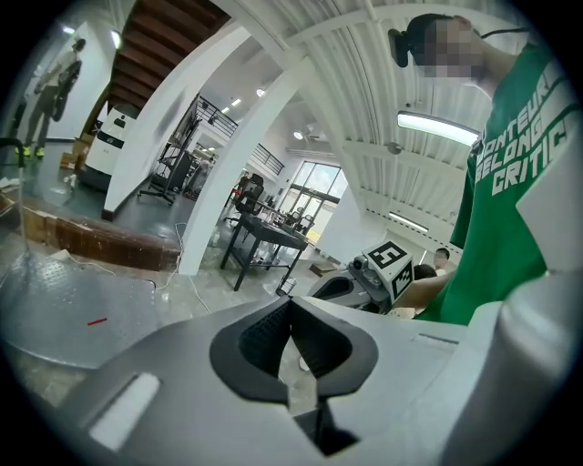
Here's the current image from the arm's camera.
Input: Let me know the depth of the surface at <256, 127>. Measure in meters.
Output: 1.12
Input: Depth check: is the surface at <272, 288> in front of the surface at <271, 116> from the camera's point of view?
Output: no
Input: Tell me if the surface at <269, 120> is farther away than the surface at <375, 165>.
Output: no
